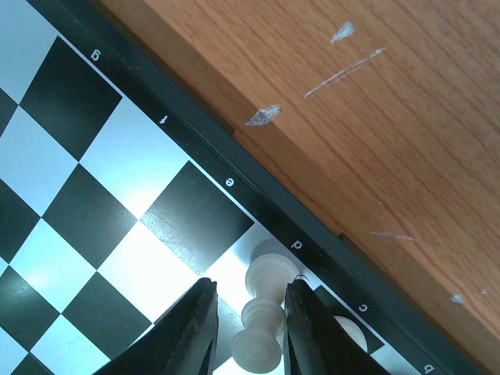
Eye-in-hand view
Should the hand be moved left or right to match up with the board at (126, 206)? left
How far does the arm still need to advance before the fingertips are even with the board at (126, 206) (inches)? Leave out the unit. 1.1
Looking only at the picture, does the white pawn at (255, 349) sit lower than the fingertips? yes
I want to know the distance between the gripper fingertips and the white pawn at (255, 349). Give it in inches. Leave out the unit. 0.9
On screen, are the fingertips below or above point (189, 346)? above
